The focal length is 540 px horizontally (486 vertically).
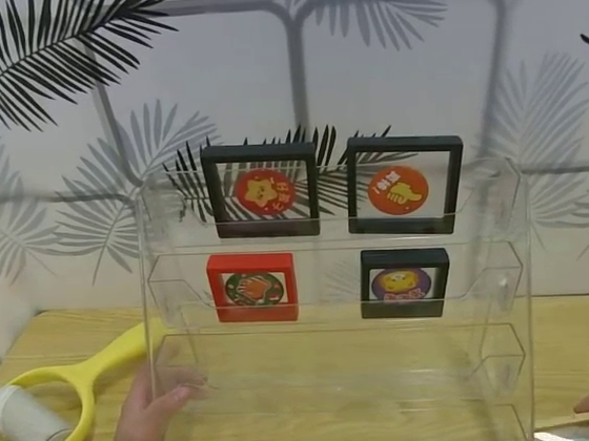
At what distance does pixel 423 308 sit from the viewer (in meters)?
0.461

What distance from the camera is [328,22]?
0.512 meters

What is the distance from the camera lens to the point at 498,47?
52.6 cm

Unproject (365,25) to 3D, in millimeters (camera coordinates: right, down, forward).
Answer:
(65, -196, 509)

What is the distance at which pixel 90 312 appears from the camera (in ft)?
2.379

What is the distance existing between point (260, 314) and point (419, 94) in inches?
11.25

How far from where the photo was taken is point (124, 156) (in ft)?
1.957

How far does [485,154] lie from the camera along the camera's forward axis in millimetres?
580

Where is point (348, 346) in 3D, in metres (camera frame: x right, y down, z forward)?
(0.063, 0.162, 0.615)

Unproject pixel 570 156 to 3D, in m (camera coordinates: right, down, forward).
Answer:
(0.294, -0.075, 0.576)

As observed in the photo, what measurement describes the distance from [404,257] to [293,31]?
259mm

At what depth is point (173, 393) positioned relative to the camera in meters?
0.439

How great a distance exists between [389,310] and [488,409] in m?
0.179

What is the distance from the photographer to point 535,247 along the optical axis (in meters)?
0.641

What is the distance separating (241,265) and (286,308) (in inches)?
2.61

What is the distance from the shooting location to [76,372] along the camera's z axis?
54.8 centimetres
